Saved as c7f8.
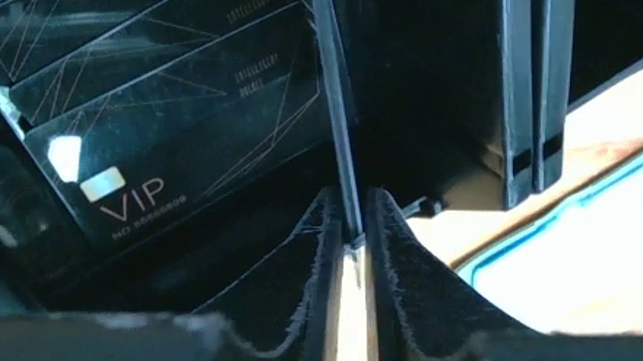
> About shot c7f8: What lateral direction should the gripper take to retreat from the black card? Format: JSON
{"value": "right"}
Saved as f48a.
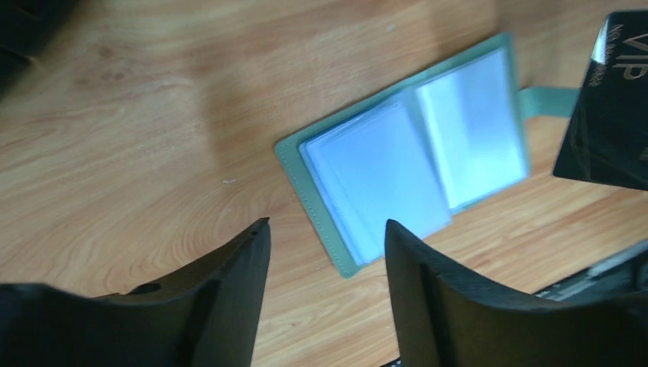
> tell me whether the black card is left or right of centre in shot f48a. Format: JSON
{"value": "right"}
